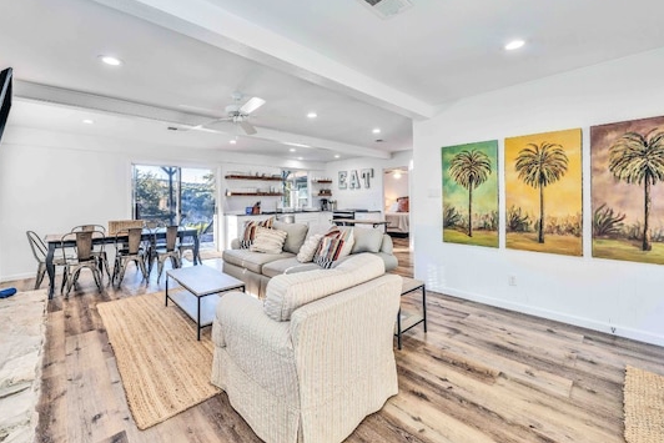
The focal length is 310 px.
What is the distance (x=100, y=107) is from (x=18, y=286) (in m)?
3.15

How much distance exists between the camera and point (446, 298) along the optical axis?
410cm

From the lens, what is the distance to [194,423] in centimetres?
182

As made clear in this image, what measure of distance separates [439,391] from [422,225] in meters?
2.54

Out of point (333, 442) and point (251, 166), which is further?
point (251, 166)

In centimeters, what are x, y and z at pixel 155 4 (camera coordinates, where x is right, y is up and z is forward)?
(-102, 125, 165)

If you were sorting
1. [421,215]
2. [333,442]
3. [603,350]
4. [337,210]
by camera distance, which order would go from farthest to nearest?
[337,210] > [421,215] > [603,350] > [333,442]

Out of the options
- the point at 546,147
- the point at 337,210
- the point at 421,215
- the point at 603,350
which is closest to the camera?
the point at 603,350

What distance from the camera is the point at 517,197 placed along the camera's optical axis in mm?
3658

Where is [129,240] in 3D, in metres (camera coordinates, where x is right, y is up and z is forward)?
(-3.07, -0.28, 4.38)

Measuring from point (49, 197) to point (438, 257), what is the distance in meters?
6.49

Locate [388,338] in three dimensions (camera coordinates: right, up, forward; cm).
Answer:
(35, -75, 203)

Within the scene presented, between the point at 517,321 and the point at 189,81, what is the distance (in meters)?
4.31

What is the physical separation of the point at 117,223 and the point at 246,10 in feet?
14.9

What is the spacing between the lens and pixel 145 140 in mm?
5779

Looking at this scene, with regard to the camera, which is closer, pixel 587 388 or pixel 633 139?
pixel 587 388

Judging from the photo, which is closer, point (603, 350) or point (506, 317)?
point (603, 350)

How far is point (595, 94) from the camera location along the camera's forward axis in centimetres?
316

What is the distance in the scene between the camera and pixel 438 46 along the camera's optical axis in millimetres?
2617

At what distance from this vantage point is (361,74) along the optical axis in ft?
10.1

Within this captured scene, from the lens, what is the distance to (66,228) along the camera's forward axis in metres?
5.17

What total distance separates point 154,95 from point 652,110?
4979mm

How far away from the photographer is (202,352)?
2601mm
